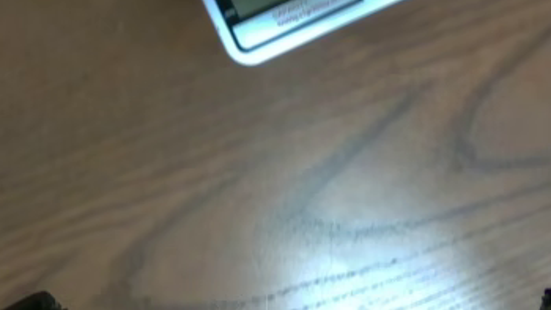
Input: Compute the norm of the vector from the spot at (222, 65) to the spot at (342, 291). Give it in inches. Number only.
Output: 5.6
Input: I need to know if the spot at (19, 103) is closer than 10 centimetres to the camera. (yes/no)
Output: no
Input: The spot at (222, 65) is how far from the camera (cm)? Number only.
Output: 27.7
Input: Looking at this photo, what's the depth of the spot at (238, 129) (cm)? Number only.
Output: 28.1
